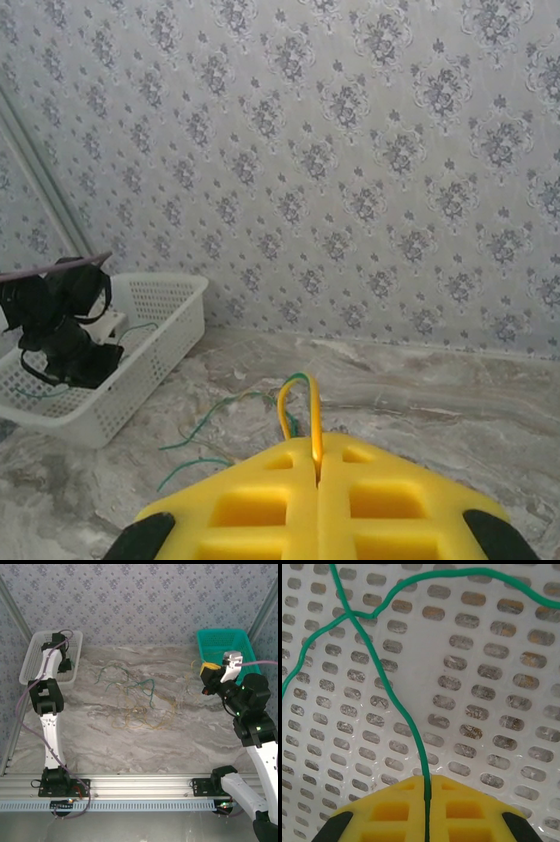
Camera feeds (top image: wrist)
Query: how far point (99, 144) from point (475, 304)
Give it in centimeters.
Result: The straight-line distance between point (99, 144) and point (475, 304) is 64.4 centimeters.
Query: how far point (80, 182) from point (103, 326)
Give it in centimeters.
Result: The straight-line distance between point (80, 182) and point (103, 326) is 30.2 centimeters.
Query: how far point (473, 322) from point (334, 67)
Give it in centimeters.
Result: The straight-line distance between point (473, 322) and point (334, 67) is 38.7 centimeters.
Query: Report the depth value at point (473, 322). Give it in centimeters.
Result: Looking through the camera, point (473, 322) is about 64.5 centimeters away.
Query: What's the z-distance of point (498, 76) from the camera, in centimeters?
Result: The range from the camera to point (498, 76) is 46.6 centimeters.
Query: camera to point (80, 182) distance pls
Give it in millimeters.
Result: Point (80, 182) appears at a camera distance of 871 millimeters.
